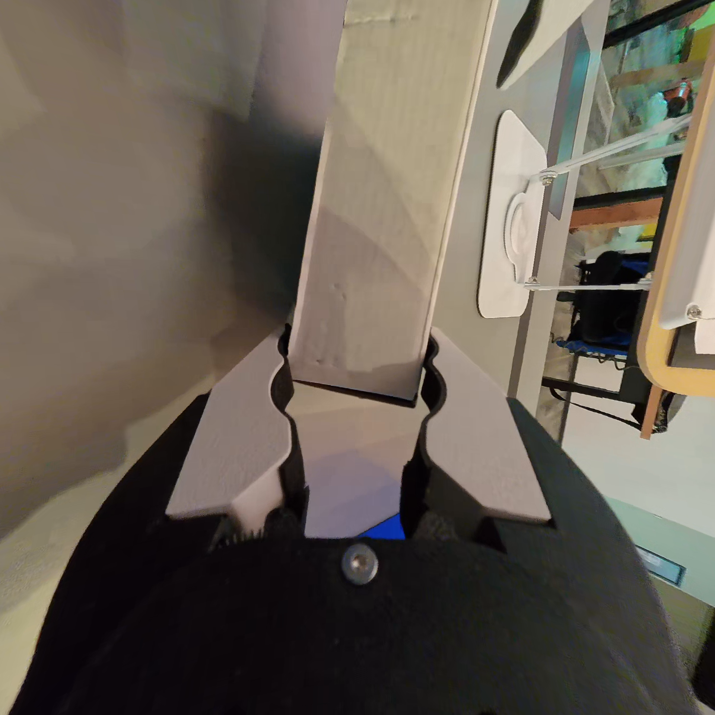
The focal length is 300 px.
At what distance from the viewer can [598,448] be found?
12.778 feet

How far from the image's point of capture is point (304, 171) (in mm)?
180

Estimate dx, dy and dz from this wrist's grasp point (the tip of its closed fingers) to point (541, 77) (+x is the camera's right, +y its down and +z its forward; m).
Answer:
(0.229, -0.335, 0.222)

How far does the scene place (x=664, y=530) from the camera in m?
3.679

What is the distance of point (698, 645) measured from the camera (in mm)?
3991

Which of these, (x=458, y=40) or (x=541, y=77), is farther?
(x=541, y=77)

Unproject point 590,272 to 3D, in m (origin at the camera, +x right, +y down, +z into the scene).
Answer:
(1.373, -0.501, 1.765)

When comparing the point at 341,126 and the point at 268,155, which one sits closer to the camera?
the point at 341,126

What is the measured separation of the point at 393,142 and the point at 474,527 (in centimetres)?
12.1

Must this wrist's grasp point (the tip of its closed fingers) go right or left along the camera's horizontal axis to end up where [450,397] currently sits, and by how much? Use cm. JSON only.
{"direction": "right", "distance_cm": 2.8}

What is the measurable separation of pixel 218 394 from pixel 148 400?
80 millimetres

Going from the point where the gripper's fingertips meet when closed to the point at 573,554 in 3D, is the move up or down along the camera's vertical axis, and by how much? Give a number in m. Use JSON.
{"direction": "down", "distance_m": 0.051}

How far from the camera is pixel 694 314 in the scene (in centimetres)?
25.6

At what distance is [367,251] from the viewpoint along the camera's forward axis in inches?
4.33

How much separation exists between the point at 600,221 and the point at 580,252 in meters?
1.313

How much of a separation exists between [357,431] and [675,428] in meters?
4.843

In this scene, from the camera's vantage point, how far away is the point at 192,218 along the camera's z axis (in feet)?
0.472

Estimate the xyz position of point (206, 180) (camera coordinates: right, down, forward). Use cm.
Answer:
(-7.3, -8.6, 14.5)

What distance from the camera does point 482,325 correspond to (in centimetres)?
38.4

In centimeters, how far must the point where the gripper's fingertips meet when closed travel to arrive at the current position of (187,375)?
9.1

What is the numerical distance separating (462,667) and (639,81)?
513.4cm

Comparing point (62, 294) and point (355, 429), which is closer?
point (62, 294)

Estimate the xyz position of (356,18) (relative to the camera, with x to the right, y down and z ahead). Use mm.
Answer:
(0, -119, 105)

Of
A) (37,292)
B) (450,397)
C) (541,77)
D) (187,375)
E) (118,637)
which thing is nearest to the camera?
(118,637)

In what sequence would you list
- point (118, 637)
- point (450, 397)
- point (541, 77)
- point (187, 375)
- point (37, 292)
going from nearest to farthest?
1. point (118, 637)
2. point (450, 397)
3. point (37, 292)
4. point (187, 375)
5. point (541, 77)

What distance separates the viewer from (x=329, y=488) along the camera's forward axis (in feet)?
0.787

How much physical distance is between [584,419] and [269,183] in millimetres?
5004
